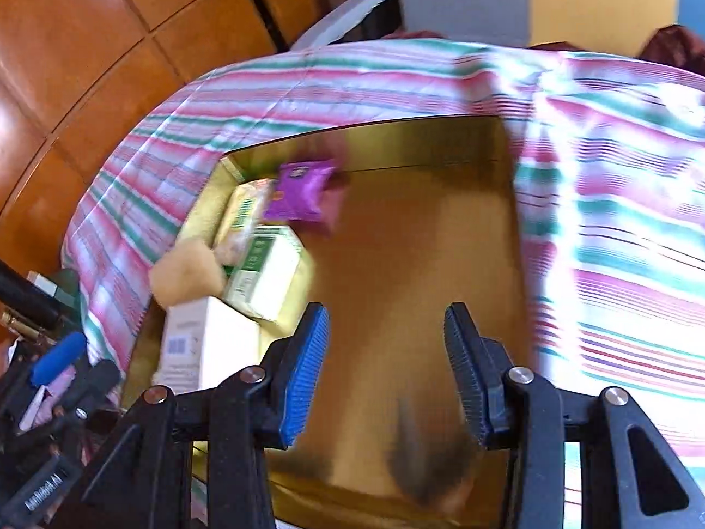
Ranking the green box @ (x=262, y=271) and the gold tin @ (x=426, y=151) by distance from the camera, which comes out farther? The gold tin
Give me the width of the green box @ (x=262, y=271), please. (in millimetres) 45 mm
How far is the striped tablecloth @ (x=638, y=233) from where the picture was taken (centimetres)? 20.0 cm
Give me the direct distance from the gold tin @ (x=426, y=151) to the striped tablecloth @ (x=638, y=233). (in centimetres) 18.8 cm
